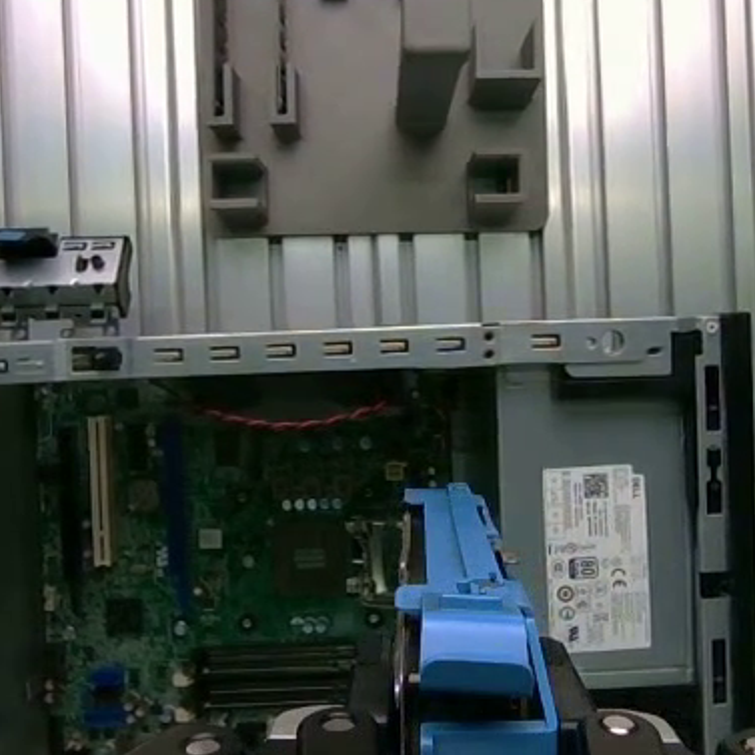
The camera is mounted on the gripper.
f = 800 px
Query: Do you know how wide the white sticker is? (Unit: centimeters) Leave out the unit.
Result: 4
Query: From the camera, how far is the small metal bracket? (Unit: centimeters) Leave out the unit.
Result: 34
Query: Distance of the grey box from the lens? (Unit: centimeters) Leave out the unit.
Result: 33
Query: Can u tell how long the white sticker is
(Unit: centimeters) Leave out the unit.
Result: 8
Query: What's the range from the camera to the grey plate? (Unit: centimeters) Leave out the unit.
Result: 47
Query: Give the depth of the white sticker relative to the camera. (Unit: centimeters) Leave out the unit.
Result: 33
